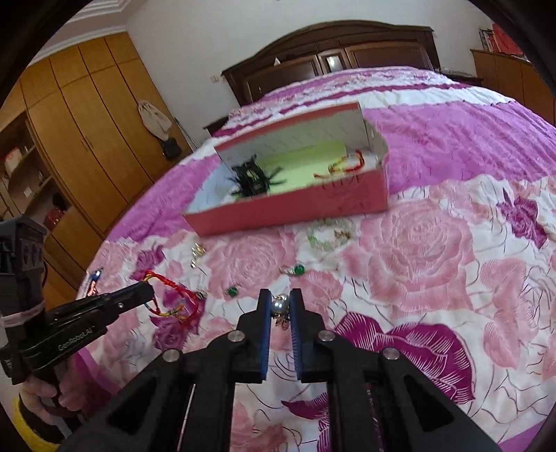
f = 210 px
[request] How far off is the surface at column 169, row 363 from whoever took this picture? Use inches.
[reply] 2.2 inches
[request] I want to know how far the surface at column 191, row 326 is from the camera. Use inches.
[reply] 7.7 inches
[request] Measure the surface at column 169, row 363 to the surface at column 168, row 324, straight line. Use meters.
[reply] 0.184 meters
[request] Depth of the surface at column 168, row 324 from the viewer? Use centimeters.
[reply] 20.8 centimeters
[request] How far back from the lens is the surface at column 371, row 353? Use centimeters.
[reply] 6.6 centimeters
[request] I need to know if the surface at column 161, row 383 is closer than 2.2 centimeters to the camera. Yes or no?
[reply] No
